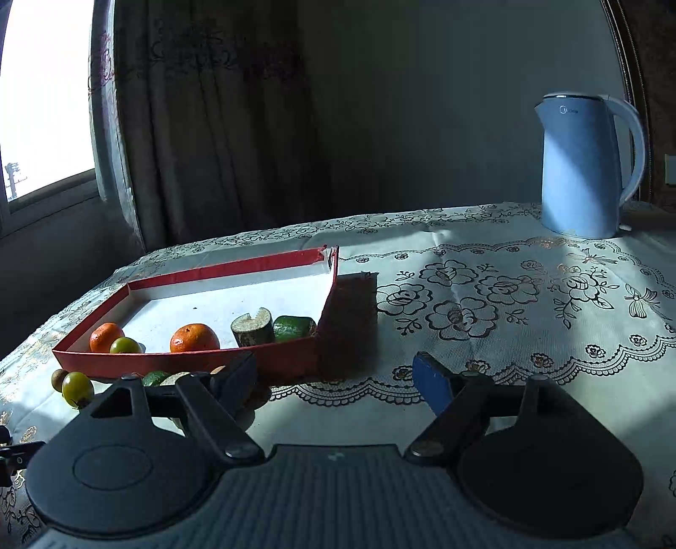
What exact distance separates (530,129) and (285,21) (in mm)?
1133

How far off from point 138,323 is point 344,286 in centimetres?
26.6

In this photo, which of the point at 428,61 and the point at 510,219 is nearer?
the point at 510,219

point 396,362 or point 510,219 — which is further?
point 510,219

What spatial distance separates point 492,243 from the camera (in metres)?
0.41

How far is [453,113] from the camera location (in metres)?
1.02

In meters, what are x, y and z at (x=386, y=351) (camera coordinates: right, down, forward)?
(0.040, 0.054, 0.239)

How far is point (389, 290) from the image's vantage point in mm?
331

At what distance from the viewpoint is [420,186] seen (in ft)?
3.90

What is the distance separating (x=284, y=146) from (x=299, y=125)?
15.1 centimetres

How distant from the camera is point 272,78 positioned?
3.493 feet

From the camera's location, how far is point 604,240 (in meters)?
0.35

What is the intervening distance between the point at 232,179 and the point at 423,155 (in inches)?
28.47

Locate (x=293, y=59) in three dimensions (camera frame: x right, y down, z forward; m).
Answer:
(-0.179, -0.974, 1.132)

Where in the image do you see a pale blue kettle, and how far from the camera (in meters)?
(584, 165), 0.340 meters

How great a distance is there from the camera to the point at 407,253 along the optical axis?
1.361 feet

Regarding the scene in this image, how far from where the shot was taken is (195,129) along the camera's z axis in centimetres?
81.3

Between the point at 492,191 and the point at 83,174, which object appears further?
the point at 492,191
